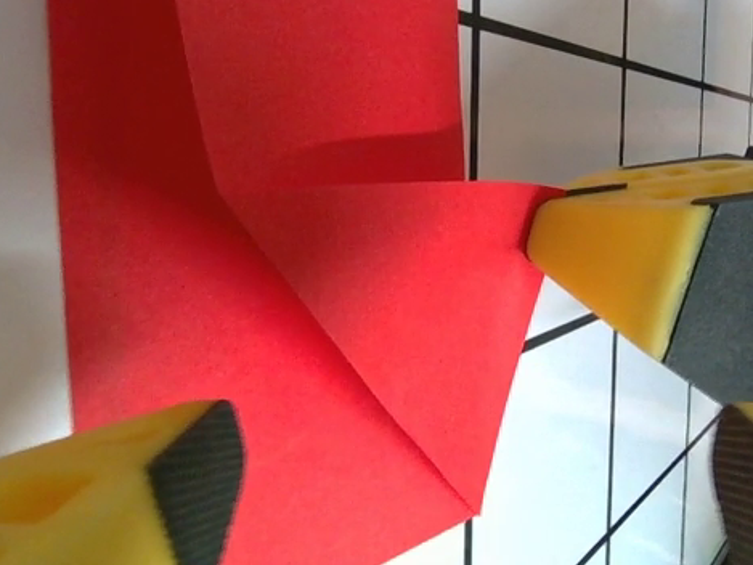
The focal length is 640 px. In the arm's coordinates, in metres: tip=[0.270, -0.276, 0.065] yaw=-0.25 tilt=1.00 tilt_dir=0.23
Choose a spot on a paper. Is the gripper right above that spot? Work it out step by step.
Paper: pixel (283, 251)
Going straight down, the gripper lands at: (249, 360)
Gap right in the picture: about 0.008 m
Gap up in the picture: about 0.022 m
Picture right, in the arm's axes = (cos(yaw), sin(yaw)) = (cos(-0.25), sin(-0.25)) = (0.969, -0.247)
Picture up, in the arm's axes = (-sin(yaw), cos(yaw)) = (0.247, 0.969)
Move = gap right * picture right + gap up * picture up = 0.008 * (0.969, -0.247) + 0.022 * (0.247, 0.969) = (0.013, 0.019) m
New position = tip + move = (0.270, -0.276) + (0.013, 0.019) = (0.283, -0.257) m
Length of the move = sqrt(0.013^2 + 0.019^2) = 0.023 m
Lined up (within 0.02 m)? 0.023 >= 0.02, so no
